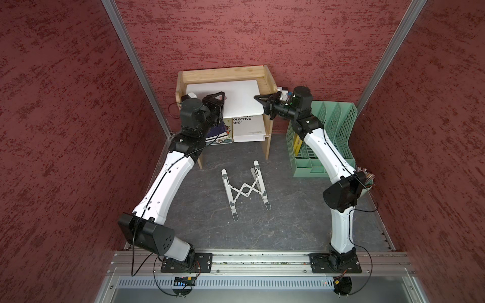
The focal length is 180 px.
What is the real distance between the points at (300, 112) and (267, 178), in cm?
48.9
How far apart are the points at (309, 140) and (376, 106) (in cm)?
62.9
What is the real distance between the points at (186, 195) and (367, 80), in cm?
113.3
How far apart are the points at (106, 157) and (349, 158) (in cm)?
117.4
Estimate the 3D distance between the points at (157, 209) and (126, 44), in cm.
79.7
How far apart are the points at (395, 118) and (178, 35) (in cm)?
105.1
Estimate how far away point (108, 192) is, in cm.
73.4
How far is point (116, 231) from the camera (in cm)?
77.9
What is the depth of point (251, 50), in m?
0.855
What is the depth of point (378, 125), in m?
0.949
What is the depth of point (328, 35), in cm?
80.8
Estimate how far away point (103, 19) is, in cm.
71.2
